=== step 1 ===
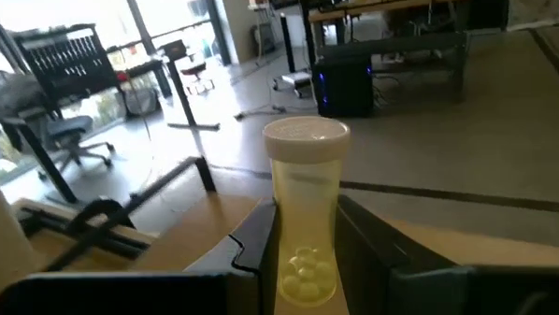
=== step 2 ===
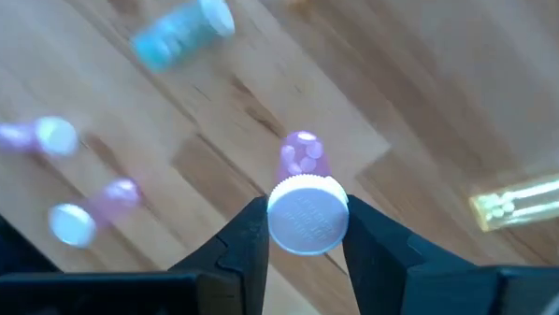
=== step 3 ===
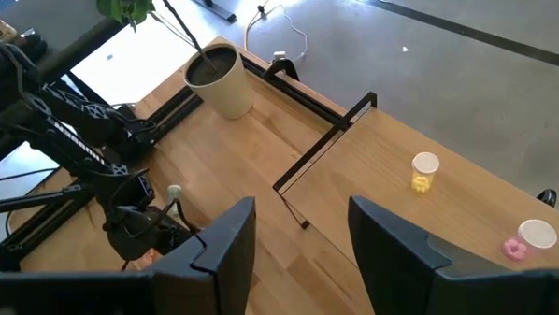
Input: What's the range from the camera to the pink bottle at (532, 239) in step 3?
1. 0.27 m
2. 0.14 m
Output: 1
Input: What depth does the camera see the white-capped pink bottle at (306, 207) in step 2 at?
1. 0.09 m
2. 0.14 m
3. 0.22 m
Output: 1
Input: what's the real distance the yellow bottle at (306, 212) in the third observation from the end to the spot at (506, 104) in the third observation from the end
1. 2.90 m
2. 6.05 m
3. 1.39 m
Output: 1
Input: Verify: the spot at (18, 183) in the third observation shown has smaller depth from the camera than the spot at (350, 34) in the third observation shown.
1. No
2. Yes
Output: 2
